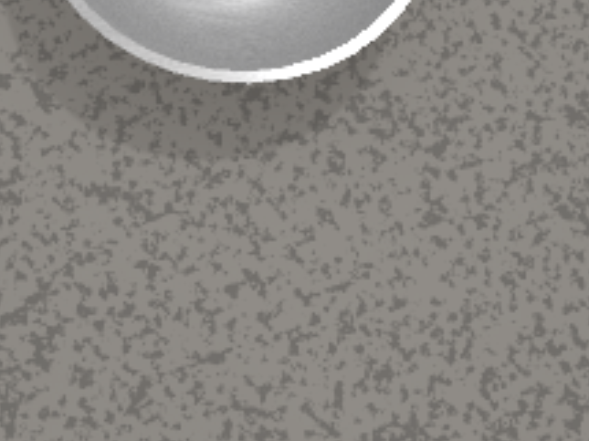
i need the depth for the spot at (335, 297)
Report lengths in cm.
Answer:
roughly 24.9 cm
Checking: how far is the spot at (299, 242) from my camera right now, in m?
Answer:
roughly 0.251 m
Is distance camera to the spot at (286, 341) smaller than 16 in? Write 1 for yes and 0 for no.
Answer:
1
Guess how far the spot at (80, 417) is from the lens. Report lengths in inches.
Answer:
roughly 9.2 in
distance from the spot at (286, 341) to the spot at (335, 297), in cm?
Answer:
roughly 1.7 cm
